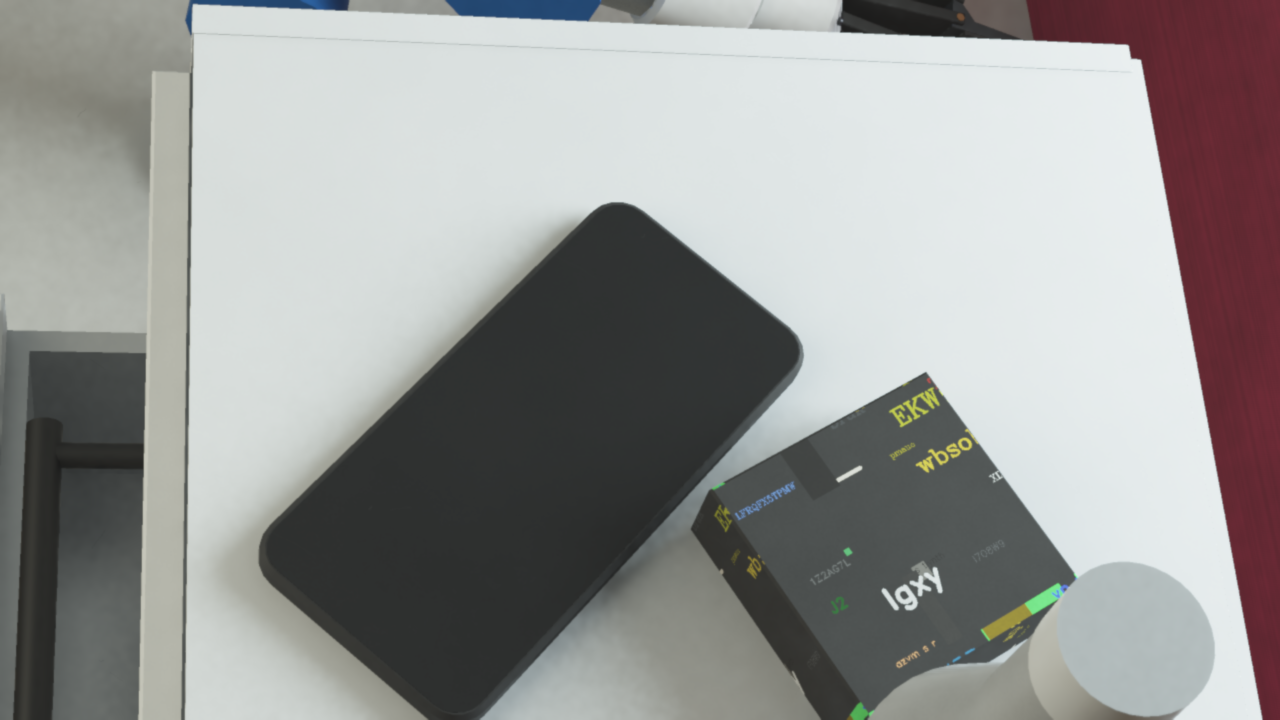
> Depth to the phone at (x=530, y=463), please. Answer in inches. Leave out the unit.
28.1
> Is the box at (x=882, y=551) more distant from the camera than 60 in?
no
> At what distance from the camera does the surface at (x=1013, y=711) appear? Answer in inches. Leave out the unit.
19.4
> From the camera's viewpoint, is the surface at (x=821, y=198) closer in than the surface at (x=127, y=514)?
yes
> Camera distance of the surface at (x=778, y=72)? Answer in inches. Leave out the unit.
31.4
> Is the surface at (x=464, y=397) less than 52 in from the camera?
yes
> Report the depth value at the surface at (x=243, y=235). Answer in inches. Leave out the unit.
29.1
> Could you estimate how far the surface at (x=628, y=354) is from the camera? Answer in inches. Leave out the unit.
28.9
